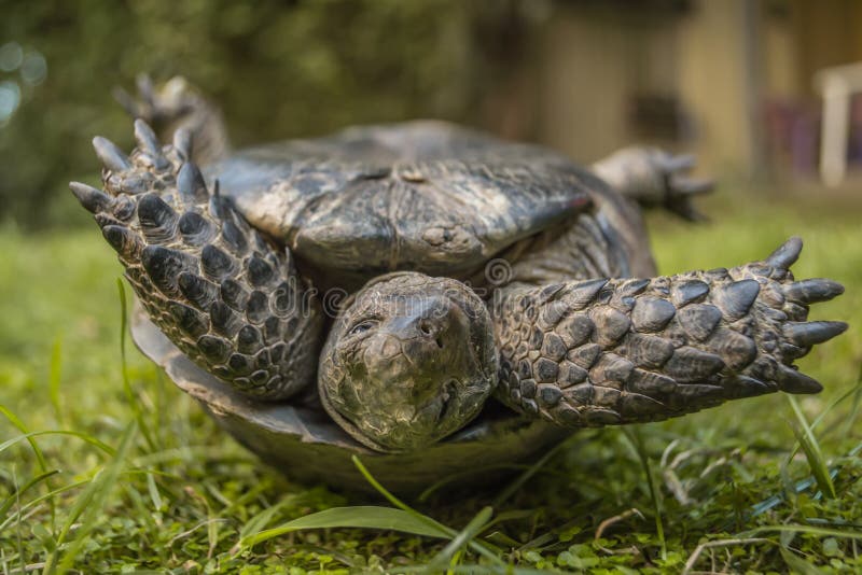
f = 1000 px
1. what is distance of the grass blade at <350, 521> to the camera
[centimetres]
28.3 centimetres
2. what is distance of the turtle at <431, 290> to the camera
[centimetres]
29.5 centimetres
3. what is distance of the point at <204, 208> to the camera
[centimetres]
32.0 centimetres
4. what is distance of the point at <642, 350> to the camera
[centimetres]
28.6 centimetres
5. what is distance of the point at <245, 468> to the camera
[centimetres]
38.6 centimetres
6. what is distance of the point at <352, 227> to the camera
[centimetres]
32.4 centimetres
